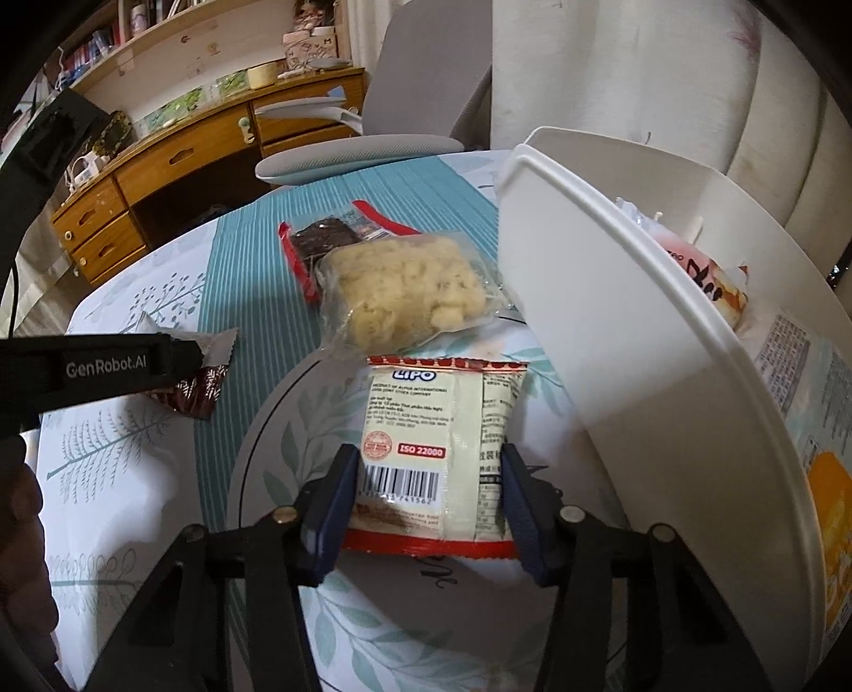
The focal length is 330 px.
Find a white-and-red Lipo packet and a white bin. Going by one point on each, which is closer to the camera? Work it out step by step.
White-and-red Lipo packet: pixel (442, 426), depth ≈ 11.8 cm
White bin: pixel (629, 340), depth ≈ 8.7 cm
Comparison: 8.7 < 11.8
Closer: white bin
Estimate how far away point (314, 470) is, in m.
0.125
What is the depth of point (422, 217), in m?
0.224
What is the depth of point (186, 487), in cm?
11.6
